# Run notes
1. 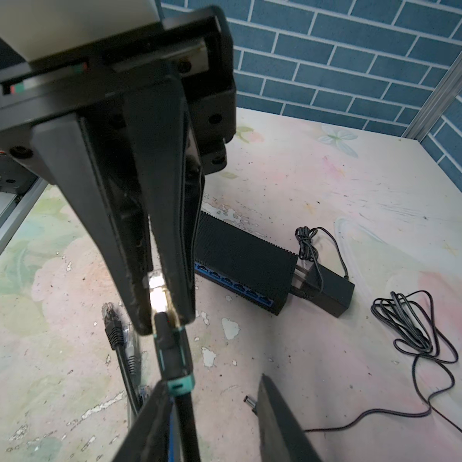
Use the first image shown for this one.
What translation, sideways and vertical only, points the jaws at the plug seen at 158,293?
0.018 metres to the left, then 0.027 metres up.
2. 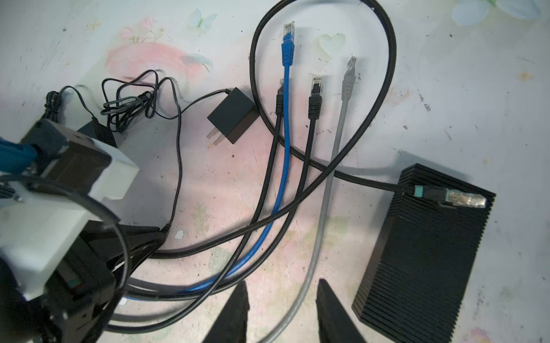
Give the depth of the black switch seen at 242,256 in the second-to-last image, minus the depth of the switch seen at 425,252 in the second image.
0.129 metres.
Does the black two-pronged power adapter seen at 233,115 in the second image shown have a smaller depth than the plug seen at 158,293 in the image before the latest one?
Nope.
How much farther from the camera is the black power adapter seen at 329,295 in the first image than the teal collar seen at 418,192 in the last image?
0.116 metres.
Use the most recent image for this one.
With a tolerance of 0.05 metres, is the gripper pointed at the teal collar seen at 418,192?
Nope.
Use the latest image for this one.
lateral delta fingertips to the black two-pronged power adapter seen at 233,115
0.049 metres to the left.
